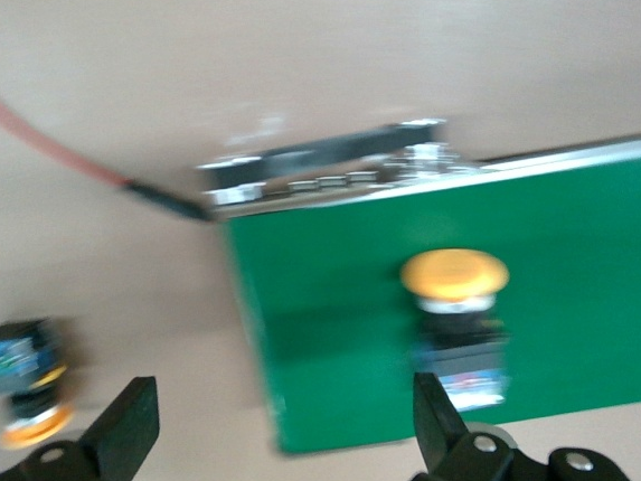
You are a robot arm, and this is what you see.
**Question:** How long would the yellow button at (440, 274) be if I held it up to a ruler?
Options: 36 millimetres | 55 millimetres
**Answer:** 55 millimetres

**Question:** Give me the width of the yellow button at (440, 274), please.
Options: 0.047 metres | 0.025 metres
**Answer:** 0.025 metres

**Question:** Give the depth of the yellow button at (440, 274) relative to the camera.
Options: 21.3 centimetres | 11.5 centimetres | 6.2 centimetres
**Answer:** 21.3 centimetres

